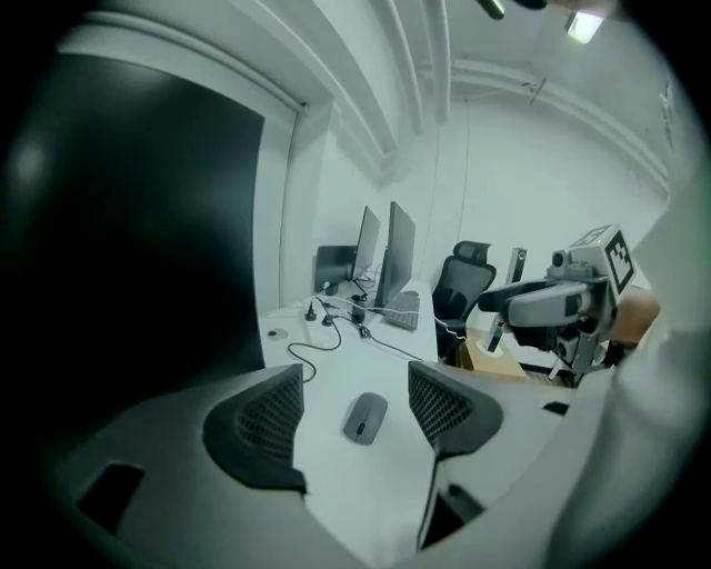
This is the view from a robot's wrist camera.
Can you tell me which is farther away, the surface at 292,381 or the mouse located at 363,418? the mouse located at 363,418
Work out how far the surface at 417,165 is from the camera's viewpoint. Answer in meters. 1.459 meters
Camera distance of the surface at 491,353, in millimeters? 1118 millimeters
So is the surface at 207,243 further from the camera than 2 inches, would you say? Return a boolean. true
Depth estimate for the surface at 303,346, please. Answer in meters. 0.454 meters
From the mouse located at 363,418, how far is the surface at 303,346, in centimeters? 26.9 centimeters
